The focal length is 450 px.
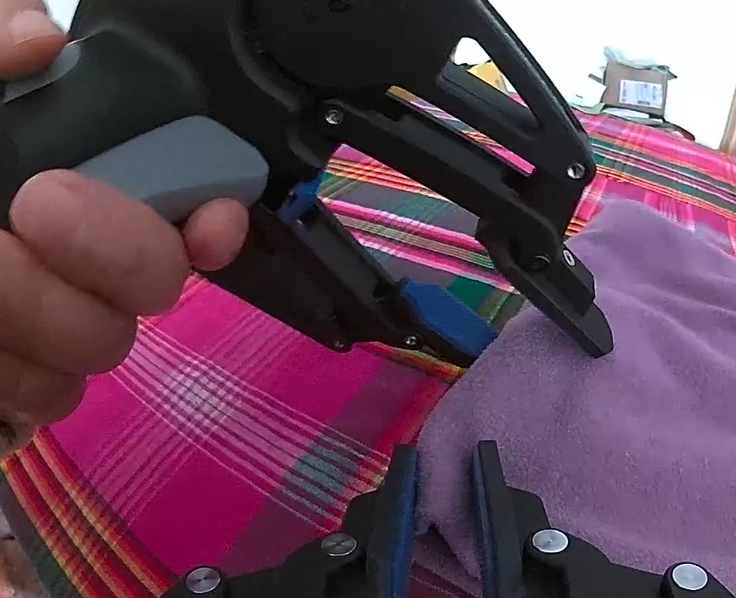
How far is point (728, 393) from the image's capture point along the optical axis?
0.116 m

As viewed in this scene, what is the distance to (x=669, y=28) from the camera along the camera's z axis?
37.88 inches

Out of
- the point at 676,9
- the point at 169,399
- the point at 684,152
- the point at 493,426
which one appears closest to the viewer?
the point at 493,426

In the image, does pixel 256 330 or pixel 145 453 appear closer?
pixel 145 453

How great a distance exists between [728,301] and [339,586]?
0.635 ft

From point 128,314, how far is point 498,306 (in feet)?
0.528

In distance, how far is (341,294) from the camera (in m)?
0.128

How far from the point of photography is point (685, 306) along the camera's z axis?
6.09 inches

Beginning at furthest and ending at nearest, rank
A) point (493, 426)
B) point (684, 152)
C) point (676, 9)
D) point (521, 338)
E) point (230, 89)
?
point (676, 9) → point (684, 152) → point (521, 338) → point (493, 426) → point (230, 89)

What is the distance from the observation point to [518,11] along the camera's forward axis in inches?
48.07

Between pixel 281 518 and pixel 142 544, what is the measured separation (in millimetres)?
49

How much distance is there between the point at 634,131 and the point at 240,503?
60.9 cm

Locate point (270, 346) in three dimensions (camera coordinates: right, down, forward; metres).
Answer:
(-0.041, 0.019, 0.185)

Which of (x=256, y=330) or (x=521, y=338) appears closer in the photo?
(x=521, y=338)

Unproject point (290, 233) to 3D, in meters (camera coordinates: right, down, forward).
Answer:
(-0.020, -0.017, 0.113)

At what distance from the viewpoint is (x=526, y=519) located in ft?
0.257

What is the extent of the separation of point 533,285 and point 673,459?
0.231ft

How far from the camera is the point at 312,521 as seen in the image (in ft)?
0.398

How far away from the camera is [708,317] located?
14.9 cm

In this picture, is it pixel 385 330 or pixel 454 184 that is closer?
pixel 454 184

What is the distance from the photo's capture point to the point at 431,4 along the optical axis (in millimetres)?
69

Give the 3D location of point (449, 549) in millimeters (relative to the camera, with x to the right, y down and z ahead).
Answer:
(20, 67, 105)

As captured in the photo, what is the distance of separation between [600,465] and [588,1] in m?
1.518
